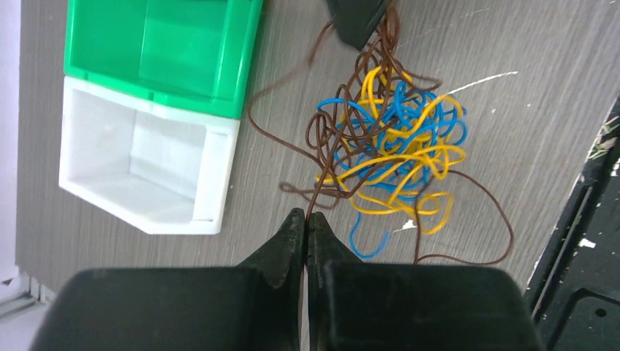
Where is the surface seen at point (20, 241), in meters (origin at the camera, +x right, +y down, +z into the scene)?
(-0.497, 0.110, 0.538)

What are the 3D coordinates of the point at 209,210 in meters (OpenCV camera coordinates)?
(-0.100, 0.033, 0.316)

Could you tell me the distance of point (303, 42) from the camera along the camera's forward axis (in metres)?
0.294

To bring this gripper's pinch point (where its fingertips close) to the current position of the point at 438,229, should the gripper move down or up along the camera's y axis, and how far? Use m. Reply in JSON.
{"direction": "down", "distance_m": 0.026}

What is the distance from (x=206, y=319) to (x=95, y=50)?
39.0 cm

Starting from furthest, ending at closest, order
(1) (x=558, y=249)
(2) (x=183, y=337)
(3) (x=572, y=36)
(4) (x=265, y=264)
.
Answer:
(1) (x=558, y=249) > (3) (x=572, y=36) > (4) (x=265, y=264) > (2) (x=183, y=337)

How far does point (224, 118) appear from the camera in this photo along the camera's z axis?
294mm

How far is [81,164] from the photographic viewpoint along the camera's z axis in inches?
13.62

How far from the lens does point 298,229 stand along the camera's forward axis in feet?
0.372

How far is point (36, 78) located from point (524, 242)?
642mm

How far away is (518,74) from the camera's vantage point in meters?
0.232

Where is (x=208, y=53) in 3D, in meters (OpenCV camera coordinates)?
(-0.108, -0.132, 0.335)

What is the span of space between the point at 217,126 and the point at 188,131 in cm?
8.7

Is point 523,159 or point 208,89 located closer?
point 523,159

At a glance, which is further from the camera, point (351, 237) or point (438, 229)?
point (351, 237)

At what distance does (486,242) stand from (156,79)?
38.1 centimetres

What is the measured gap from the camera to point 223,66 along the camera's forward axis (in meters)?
0.280

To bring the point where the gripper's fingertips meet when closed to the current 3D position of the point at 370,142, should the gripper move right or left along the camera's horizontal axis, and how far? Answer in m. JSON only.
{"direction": "right", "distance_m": 0.054}

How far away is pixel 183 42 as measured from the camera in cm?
34.6

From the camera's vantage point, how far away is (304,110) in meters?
0.302

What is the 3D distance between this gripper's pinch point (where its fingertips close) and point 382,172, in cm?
14.5

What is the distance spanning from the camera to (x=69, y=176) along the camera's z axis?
339 mm

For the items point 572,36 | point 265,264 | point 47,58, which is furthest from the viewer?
point 47,58

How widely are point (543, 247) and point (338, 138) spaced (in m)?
0.181

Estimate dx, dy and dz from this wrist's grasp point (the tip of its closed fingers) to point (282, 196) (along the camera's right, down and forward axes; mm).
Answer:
(-25, 1, 175)

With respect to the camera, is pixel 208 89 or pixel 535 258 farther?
pixel 208 89

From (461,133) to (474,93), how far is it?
0.032 m
